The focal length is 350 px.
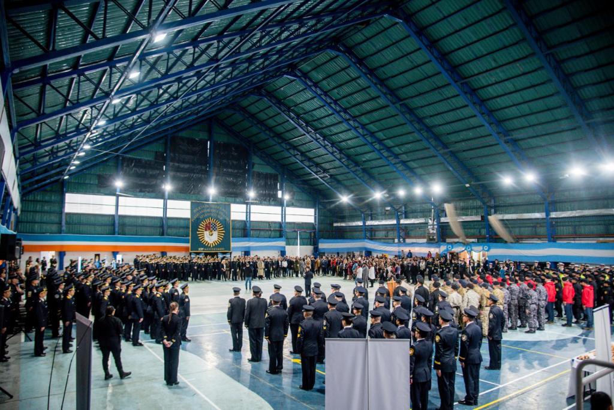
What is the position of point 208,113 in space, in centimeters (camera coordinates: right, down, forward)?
(-930, -865, 3356)

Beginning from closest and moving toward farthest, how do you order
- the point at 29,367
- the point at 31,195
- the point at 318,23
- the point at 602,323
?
the point at 602,323
the point at 29,367
the point at 318,23
the point at 31,195

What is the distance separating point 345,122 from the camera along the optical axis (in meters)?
28.7

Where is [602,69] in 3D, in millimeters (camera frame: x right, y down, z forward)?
(15346, -6996, 18344)

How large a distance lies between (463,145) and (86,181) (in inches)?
1250

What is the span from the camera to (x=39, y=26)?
8703 millimetres

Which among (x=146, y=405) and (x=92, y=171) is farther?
(x=92, y=171)

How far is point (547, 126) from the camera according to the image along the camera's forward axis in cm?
2239

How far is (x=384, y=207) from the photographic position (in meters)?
40.5

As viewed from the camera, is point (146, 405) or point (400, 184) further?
point (400, 184)

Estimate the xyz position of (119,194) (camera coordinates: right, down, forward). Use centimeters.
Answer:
(-1712, -99, 3231)

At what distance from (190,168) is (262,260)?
12645 millimetres

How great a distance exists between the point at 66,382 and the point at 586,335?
15118 millimetres

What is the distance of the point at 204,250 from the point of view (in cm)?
3194

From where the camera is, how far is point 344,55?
2380 centimetres

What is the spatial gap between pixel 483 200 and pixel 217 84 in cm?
2367

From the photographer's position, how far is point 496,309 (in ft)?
26.4

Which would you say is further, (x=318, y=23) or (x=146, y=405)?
(x=318, y=23)

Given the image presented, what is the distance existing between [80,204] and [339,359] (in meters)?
33.5

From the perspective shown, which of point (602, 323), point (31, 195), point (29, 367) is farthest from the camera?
point (31, 195)

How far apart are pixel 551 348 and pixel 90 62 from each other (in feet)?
56.1

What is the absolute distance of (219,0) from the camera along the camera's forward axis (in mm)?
12656

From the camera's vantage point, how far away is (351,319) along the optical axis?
22.9ft
